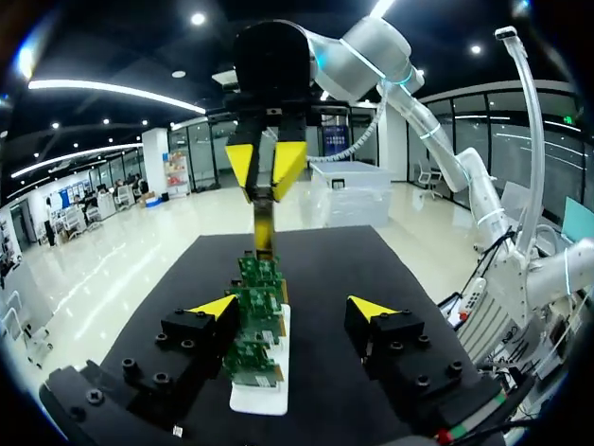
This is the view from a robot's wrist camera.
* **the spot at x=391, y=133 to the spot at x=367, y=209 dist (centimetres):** 355
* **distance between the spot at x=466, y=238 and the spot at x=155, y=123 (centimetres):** 794
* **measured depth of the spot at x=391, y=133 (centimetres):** 463
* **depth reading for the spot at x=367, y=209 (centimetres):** 246
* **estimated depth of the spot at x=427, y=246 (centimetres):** 206
